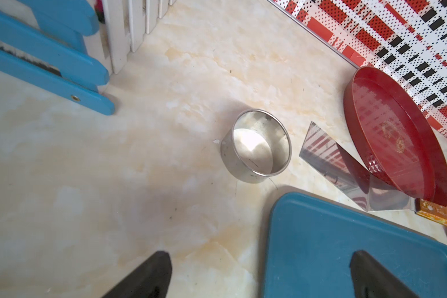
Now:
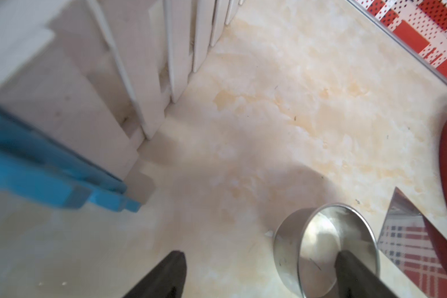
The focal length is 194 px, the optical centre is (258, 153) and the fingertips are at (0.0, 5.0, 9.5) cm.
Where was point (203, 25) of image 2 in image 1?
out of view
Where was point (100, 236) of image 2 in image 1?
[83, 130]
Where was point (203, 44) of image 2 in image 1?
[153, 13]
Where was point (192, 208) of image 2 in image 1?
[154, 120]
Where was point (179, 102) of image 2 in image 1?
[137, 52]
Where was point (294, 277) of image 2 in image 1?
[234, 157]
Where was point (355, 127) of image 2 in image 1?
[278, 81]
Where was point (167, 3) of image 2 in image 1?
out of view
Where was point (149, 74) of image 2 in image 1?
[118, 13]
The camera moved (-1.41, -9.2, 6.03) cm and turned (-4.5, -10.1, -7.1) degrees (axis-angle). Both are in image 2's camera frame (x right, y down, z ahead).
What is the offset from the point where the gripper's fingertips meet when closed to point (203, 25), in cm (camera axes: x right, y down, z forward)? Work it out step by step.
Same point in image 1: out of view, so can't triangulate
Depth by eye ≈ 13.0 cm
Right of the camera ≈ -3.7 cm
Down from the camera ≈ -8.0 cm
Offset = (right, down, depth) - fingertips = (-3.7, -8.0, 13.0) - (0.0, 5.0, 9.5) = (-3.7, -13.0, 3.5) cm
If I closed now, would that point be between the fingertips? no
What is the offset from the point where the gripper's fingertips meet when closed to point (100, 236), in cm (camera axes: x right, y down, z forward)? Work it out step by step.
Same point in image 1: (83, 130)
Lens distortion: small
Without the rotation = (83, 130) rotated by (4.5, 10.1, 7.1) degrees = (139, 101)
Disparity in y = 101 - 236 = -135 px
Pixels from centre = 101 - 153 = -52 px
Depth = (focal length * move down - pixels from centre * move ahead) / disparity = (194 * (-9.2) - (-52) * 6.03) / (-135) = (-1784.8 - (-313.56)) / (-135) = -1471.24 / (-135) = 10.9 cm
Right of the camera ≈ -8.9 cm
Down from the camera ≈ 4.4 cm
Offset = (right, down, depth) - fingertips = (-8.9, 4.4, 10.9) - (0.0, 5.0, 9.5) = (-8.9, -0.6, 1.4) cm
If I closed now, would that point be between the fingertips? no
